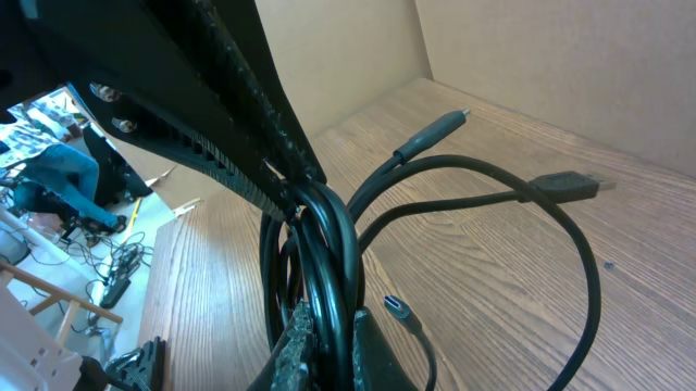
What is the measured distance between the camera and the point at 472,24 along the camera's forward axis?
0.669 meters

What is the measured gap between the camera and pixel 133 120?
0.117 metres

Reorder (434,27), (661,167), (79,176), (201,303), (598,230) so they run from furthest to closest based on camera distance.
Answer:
(79,176) → (434,27) → (201,303) → (661,167) → (598,230)

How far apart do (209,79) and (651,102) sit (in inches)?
21.21

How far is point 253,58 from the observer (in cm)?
10.3

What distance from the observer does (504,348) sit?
14.60 inches

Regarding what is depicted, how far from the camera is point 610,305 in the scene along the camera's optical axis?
14.23 inches

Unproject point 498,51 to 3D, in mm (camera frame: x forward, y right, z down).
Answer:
(641, 279, -259)

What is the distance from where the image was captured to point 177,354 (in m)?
0.547

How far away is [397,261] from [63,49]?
475 millimetres

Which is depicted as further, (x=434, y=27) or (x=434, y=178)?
(x=434, y=27)

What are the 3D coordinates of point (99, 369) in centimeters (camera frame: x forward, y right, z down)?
(39.2, -27.6, 19.8)

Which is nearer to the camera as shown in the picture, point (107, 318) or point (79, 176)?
point (107, 318)

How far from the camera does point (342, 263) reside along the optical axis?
3.71 inches

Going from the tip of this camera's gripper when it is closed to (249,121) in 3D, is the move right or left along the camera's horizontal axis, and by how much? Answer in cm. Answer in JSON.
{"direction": "left", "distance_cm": 2.9}

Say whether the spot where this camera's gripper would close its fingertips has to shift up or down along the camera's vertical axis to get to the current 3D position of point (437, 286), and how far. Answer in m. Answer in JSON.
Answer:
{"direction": "down", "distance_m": 0.085}

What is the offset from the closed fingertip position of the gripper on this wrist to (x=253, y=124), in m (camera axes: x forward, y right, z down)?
(0.014, -0.028, -0.056)

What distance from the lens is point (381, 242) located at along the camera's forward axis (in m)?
0.557

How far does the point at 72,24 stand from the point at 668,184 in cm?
58.8

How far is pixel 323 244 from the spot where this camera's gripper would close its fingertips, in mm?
22

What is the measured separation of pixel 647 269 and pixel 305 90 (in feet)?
2.465

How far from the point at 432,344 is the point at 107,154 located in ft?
11.281

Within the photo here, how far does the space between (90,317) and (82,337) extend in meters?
0.118

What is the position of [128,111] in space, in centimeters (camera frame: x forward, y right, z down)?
(11.4, -7.0, -2.7)

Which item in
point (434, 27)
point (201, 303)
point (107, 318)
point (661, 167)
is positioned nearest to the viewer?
point (661, 167)

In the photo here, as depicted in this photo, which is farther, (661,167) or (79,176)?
(79,176)

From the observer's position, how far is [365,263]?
1.755ft
